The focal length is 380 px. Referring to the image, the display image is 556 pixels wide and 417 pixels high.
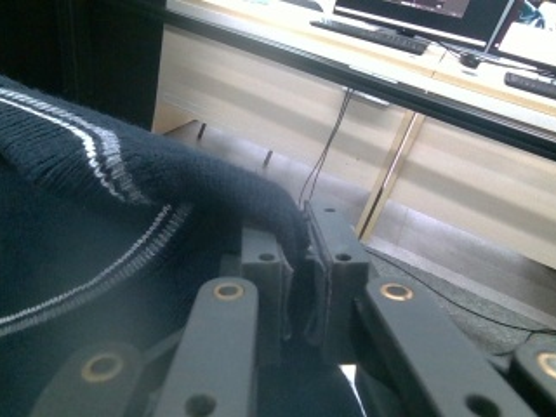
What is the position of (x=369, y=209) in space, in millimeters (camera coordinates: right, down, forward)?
(365, 3, 1550)

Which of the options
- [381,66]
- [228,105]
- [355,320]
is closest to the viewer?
[355,320]

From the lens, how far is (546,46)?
1.343 metres

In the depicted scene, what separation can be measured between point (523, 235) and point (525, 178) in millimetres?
214

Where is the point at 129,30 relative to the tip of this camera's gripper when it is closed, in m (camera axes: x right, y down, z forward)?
(-0.465, -0.562, 1.030)

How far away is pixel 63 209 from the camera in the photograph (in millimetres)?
105

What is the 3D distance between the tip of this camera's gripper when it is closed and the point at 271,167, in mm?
1876

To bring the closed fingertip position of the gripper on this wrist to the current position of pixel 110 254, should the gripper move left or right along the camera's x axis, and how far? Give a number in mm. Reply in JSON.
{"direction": "left", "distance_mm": 49}

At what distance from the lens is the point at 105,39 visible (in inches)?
43.57

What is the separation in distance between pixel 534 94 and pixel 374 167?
530mm

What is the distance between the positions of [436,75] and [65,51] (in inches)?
44.34

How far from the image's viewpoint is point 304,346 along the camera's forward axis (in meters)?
0.093

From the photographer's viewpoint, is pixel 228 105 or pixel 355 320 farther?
pixel 228 105

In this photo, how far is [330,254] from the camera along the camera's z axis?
0.083m

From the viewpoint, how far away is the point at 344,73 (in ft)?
3.116

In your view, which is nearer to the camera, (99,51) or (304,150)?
(99,51)

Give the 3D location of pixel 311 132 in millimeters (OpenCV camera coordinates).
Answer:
(130, -296, 1487)

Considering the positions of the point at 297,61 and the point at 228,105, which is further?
the point at 228,105

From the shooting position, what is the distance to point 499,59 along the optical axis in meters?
1.421

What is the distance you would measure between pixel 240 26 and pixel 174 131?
35.01 inches

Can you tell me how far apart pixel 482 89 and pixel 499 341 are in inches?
33.63

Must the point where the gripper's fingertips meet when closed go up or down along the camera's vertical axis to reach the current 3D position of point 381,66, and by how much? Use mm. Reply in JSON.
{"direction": "up", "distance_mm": 476}

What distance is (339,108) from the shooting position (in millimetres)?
1400

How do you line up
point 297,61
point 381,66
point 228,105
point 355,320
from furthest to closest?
point 228,105
point 381,66
point 297,61
point 355,320

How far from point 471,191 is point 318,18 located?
855mm

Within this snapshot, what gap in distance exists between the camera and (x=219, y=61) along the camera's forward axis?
1506 mm

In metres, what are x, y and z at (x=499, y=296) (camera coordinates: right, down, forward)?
(0.878, 0.349, 1.550)
